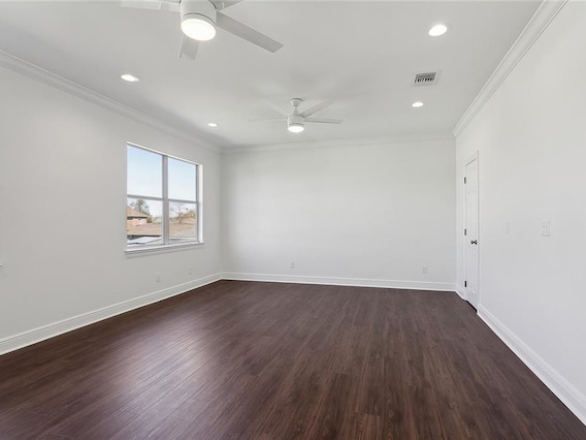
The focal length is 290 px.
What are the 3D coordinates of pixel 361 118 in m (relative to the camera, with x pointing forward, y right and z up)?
(4.31, 1.05, 1.54)

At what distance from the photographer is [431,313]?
384 cm

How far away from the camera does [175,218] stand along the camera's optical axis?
207 inches

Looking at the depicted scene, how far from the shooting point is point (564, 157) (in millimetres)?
1908

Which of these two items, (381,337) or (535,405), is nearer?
(535,405)

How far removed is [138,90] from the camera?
11.7 feet

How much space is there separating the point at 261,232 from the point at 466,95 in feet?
14.1

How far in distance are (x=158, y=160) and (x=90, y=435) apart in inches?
158

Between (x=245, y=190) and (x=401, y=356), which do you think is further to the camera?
(x=245, y=190)

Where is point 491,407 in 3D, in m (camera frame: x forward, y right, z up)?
(1.86, 1.34, -1.26)

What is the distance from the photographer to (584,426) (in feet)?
5.45

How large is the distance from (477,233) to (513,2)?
268cm

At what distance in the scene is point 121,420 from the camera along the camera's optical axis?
1856 mm

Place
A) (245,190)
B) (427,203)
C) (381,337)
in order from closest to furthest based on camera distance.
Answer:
(381,337) → (427,203) → (245,190)

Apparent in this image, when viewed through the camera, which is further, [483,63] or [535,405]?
[483,63]

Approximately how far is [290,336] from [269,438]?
1.51 m

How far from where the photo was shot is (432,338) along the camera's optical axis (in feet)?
9.94

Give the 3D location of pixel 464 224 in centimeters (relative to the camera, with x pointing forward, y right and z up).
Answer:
(449, 277, -7)

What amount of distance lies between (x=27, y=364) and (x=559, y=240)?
4437 mm

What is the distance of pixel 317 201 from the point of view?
578 centimetres

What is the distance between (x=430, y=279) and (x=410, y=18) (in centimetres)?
428

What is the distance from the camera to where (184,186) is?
550cm

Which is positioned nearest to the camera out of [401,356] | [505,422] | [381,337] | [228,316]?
[505,422]
